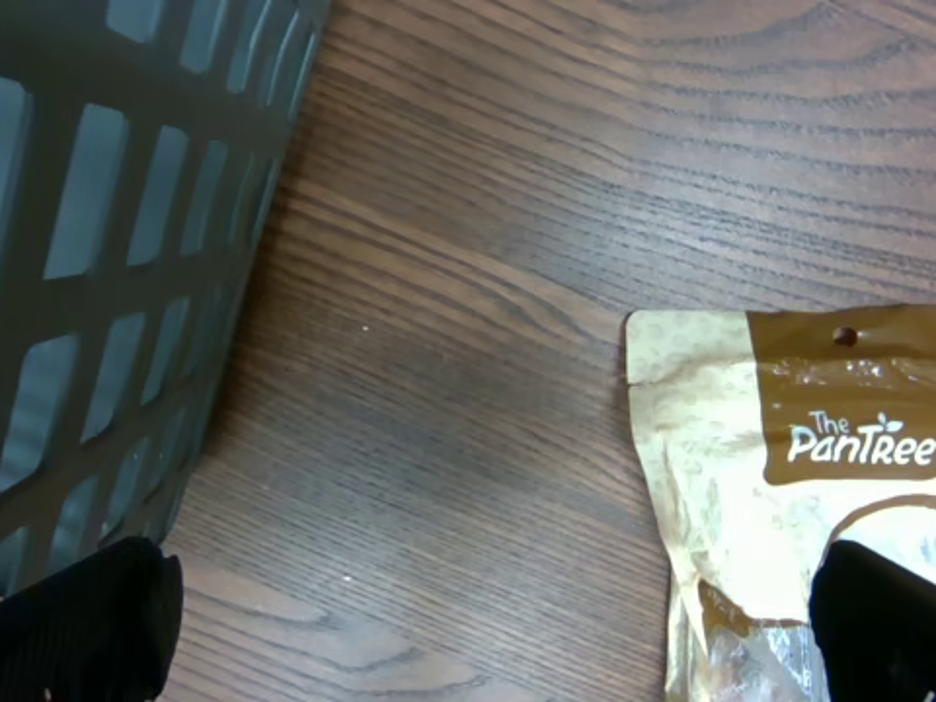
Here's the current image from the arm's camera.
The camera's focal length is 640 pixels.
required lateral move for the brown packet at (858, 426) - right
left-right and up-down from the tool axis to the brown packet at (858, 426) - 13.3 cm to the right, then 4.6 cm down
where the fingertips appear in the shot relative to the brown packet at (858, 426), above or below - below
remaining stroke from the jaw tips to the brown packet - 11.3 cm
